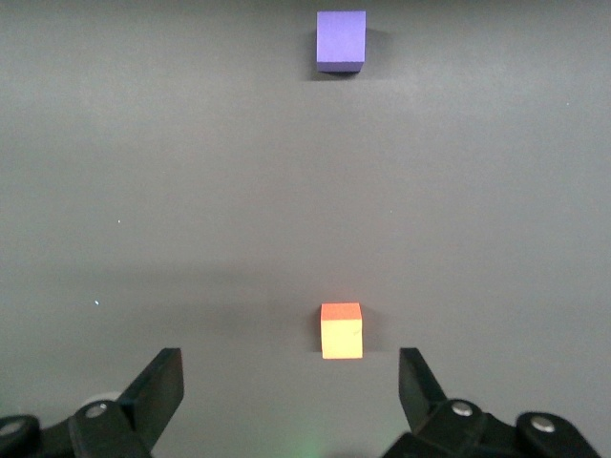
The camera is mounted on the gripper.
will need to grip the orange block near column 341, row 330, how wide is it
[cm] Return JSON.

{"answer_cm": 6.1}

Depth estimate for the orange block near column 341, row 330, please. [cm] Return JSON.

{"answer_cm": 54.2}

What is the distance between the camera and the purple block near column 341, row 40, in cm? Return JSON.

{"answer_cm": 46.4}

